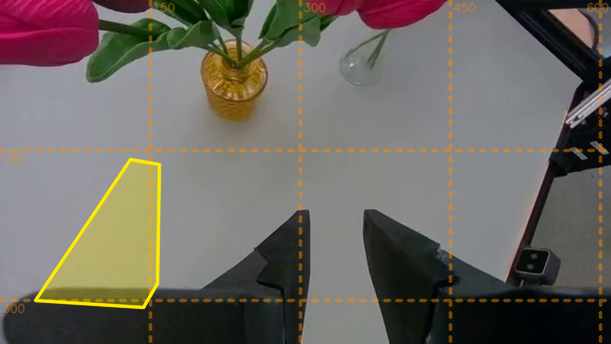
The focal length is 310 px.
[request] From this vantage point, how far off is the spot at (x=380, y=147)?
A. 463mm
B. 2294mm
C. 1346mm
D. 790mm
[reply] A
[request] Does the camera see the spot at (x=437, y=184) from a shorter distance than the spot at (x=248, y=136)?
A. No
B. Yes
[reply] A
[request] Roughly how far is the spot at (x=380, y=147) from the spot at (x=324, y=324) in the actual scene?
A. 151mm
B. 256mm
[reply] B
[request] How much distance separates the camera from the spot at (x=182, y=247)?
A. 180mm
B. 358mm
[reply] B
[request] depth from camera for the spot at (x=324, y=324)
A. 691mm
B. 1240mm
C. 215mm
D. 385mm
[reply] D
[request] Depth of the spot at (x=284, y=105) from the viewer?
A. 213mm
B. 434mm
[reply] B
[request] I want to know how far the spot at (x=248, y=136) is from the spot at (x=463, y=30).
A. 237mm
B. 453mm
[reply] B
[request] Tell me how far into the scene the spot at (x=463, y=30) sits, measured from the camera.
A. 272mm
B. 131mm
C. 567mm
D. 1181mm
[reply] C
